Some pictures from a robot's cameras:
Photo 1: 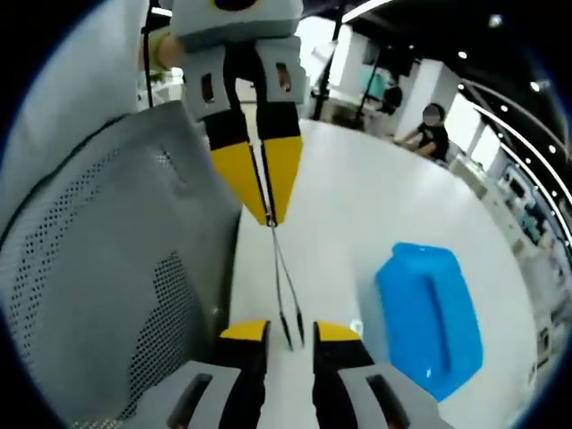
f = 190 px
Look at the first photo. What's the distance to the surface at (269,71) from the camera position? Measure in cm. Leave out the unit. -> 8
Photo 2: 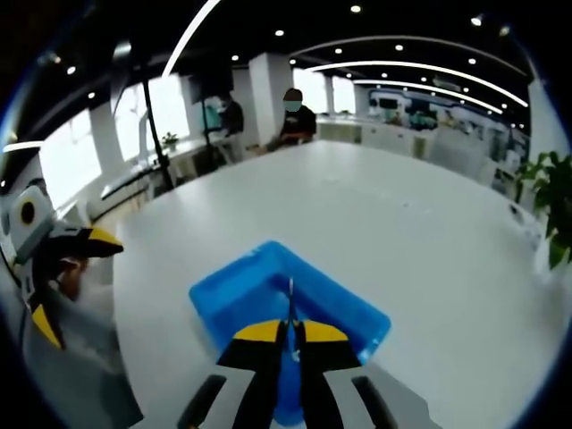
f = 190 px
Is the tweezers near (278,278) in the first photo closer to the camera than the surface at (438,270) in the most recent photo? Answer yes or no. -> Yes.
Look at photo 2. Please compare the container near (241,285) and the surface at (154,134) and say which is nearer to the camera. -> container near (241,285)
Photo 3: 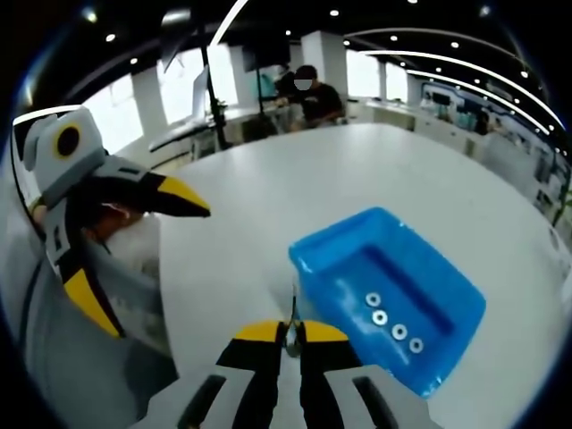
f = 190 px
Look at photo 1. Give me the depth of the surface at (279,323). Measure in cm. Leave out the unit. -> 15
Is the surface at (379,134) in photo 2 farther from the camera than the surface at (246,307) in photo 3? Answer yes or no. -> Yes.
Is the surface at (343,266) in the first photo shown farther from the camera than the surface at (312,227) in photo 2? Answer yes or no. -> No.
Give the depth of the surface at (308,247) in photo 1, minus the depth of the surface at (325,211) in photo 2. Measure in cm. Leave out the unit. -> -16
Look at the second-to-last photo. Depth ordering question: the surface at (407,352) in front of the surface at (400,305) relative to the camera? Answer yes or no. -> Yes.
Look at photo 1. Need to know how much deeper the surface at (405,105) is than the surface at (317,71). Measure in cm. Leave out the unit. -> 213
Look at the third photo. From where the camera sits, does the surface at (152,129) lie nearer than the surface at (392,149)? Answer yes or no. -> No.
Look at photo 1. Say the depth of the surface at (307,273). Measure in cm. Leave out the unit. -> 19
